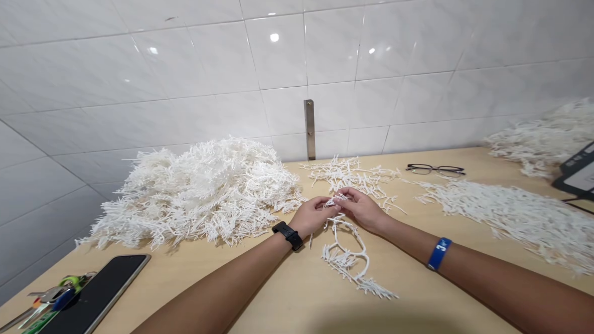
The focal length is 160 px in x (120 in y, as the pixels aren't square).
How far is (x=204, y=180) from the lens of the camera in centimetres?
31.6

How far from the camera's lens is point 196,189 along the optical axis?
315 millimetres

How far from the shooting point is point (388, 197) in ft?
1.42

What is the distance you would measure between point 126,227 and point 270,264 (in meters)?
0.30

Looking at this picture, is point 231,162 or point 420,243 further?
point 231,162

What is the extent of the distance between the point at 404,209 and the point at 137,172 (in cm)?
65.1

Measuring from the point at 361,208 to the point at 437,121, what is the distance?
598mm

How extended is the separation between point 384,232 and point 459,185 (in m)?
0.34

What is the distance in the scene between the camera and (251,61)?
17.71 inches

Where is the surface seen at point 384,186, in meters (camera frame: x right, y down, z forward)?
(0.257, 0.077, 0.479)

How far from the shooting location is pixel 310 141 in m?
0.64

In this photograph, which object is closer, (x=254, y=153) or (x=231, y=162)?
(x=231, y=162)

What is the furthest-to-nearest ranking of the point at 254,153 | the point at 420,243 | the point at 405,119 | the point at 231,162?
the point at 405,119
the point at 254,153
the point at 231,162
the point at 420,243

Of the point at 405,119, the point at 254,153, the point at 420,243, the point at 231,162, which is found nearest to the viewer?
the point at 420,243

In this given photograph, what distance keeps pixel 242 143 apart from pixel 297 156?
0.843 feet

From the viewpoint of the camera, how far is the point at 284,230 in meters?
0.29

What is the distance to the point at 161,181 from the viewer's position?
380mm

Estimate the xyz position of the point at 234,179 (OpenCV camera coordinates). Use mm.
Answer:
(-162, 43, 400)

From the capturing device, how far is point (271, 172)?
0.43m

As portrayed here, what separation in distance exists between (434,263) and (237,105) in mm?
687

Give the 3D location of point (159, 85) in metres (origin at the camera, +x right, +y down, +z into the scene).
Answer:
(-0.418, -0.330, 0.463)

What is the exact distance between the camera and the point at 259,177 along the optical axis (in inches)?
16.31

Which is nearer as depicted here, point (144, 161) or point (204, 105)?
point (144, 161)
